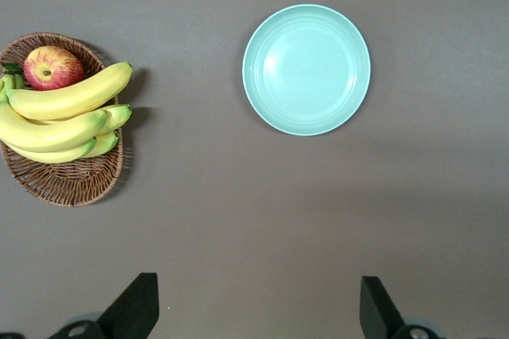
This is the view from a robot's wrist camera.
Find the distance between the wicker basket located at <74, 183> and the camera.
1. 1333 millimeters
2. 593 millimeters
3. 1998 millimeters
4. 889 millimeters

2

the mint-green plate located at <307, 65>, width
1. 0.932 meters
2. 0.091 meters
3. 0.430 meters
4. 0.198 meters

4

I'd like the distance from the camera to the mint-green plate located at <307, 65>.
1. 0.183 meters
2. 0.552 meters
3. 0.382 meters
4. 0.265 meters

2

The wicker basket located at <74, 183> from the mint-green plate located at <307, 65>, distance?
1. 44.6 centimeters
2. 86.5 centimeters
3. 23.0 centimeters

1

